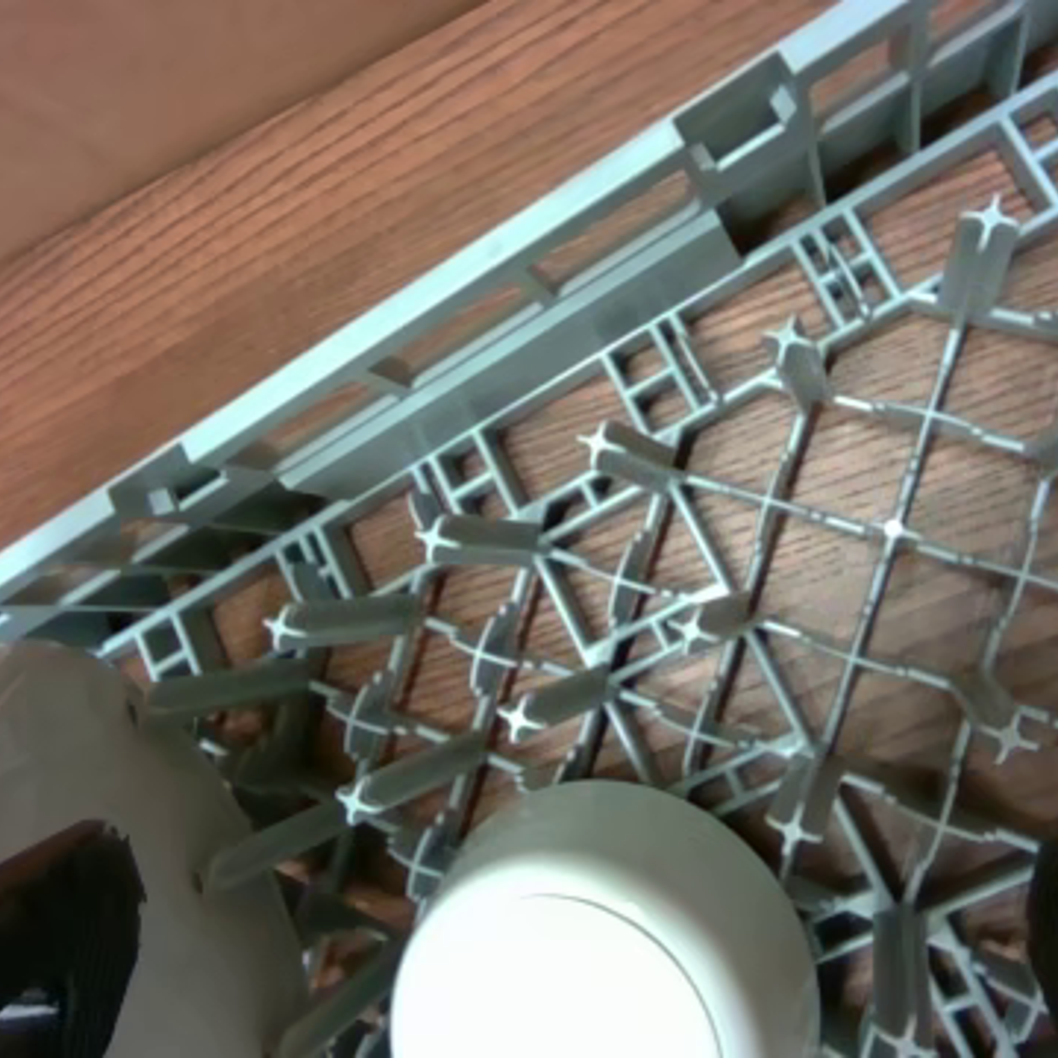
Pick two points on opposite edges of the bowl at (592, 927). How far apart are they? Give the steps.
Real size ≈ 10.1 cm
Edge pixels: (421, 918), (797, 918)
Size in the image = 797 - 421 = 376 px
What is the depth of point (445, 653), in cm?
34.4
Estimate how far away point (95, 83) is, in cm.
33.9
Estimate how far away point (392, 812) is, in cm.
33.8
